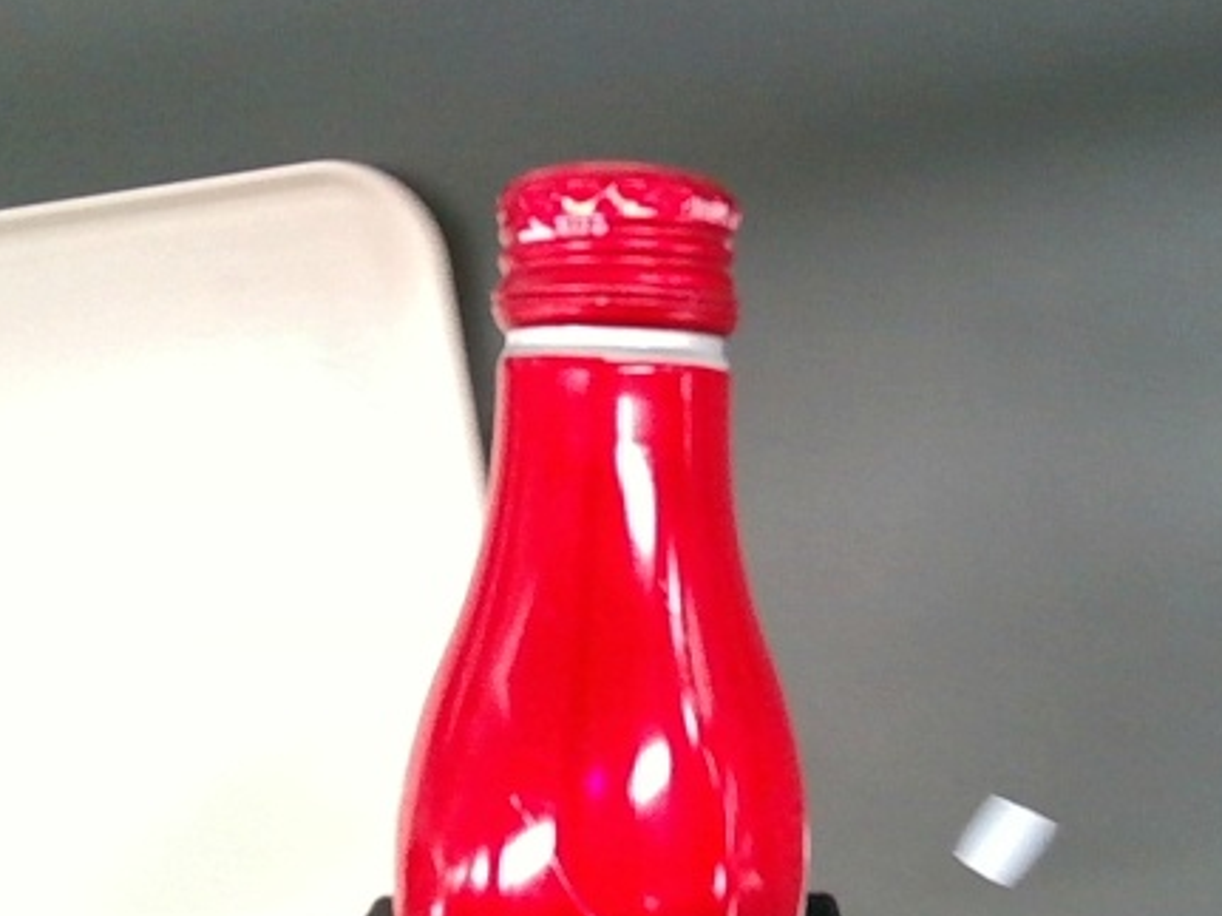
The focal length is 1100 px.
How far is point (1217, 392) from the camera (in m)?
0.356
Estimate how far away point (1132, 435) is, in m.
0.359
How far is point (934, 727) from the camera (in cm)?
37.8
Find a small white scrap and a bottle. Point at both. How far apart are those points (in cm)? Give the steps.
Small white scrap: pixel (1007, 835), depth ≈ 38.6 cm
Bottle: pixel (605, 843), depth ≈ 12.1 cm
Gap across the image ≈ 14.4 cm
Depth gap = 38.6 - 12.1 = 26.5 cm
Distance = √(gap across the image² + depth gap²) = √(14.4² + 26.5²) = 30.2 cm
